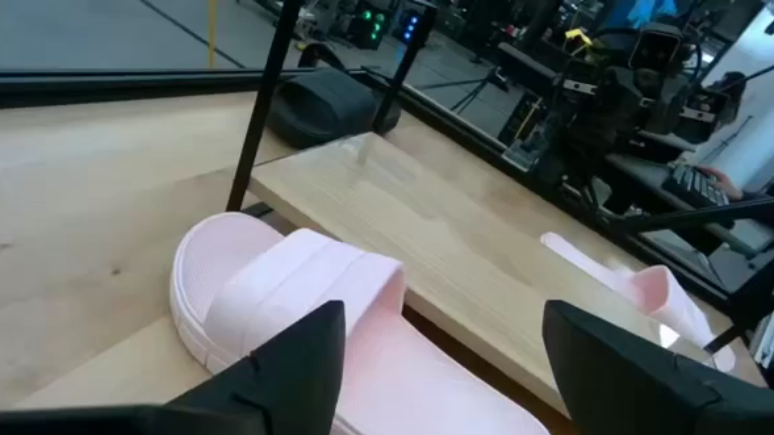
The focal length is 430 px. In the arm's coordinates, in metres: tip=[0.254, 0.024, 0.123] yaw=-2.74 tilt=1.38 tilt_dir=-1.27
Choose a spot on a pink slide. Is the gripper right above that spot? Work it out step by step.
Pink slide: pixel (425, 419)
Where the gripper would land: below the picture
Error right in the picture ≈ 0.056 m
Error up in the picture ≈ 0.055 m
Picture right, in the arm's axes = (cos(yaw), sin(yaw)) = (cos(-2.74), sin(-2.74)) = (-0.920, -0.391)
Picture up, in the arm's axes = (-sin(yaw), cos(yaw)) = (0.391, -0.920)
Move = error right · picture right + error up · picture up = 0.056 · (-0.920, -0.391) + 0.055 · (0.391, -0.920) = (-0.030, -0.072) m
Target = tip + move = (0.254, 0.024) + (-0.030, -0.072) = (0.224, -0.048) m
Length of the move = √((-0.030)² + (-0.072)²) = 0.078 m
Lined up (within 0.02 m)? 0.078 ≥ 0.02, so no
